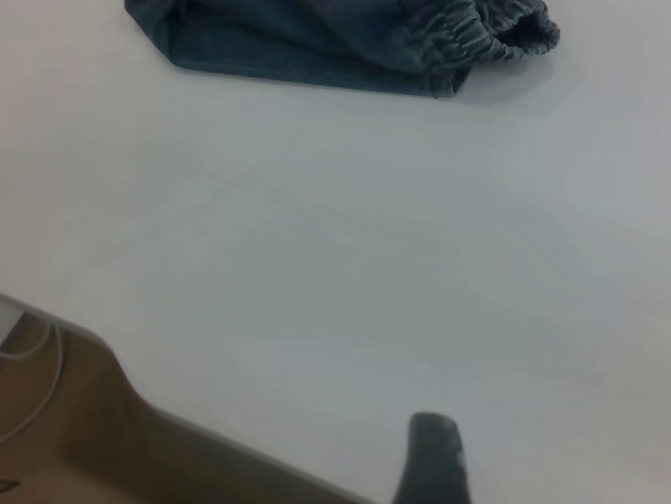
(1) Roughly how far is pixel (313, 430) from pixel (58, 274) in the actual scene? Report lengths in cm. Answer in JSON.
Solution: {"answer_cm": 18.7}
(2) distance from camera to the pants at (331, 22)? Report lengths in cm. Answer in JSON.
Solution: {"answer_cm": 49.1}
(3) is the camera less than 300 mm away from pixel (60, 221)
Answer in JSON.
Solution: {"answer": false}
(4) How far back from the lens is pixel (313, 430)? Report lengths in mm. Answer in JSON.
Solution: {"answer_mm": 404}
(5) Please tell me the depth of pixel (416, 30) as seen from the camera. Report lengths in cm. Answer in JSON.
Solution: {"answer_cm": 47.5}
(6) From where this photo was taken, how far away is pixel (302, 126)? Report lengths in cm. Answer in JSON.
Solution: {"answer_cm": 50.7}
